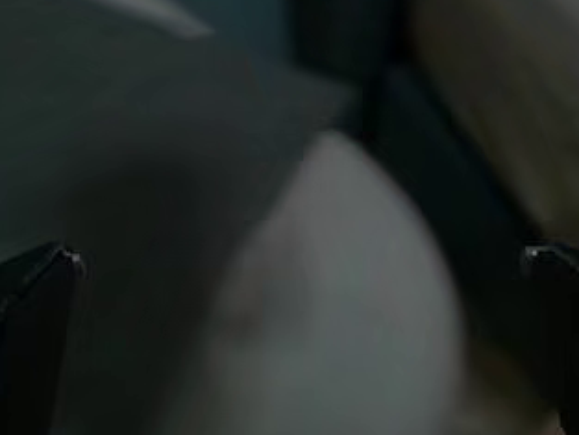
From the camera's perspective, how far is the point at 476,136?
0.764 metres

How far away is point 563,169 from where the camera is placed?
633 mm

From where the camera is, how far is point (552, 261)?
110mm

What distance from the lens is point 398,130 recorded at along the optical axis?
891mm

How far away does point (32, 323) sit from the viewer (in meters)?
0.091

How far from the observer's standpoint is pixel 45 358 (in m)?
0.097

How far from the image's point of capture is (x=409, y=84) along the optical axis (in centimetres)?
83.8
